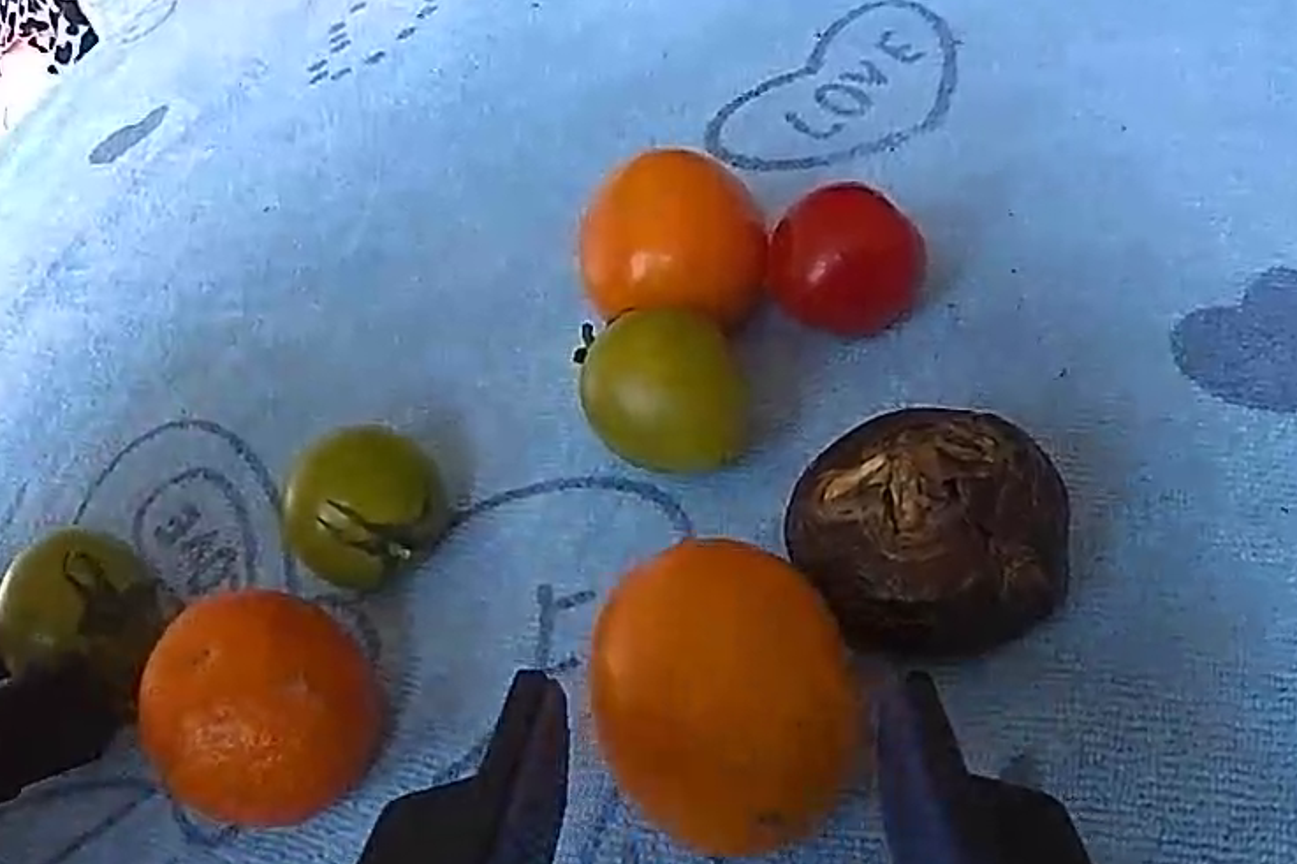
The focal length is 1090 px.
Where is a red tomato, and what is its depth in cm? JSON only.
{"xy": [847, 261], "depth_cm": 19.0}
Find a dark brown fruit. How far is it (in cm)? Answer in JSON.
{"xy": [924, 523], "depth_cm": 14.5}
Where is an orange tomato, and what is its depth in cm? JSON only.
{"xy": [671, 229], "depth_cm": 19.5}
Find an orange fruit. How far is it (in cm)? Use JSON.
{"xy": [261, 706], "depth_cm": 14.6}
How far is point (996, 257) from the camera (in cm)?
20.8
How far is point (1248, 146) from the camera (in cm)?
21.2
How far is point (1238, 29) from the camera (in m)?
0.24
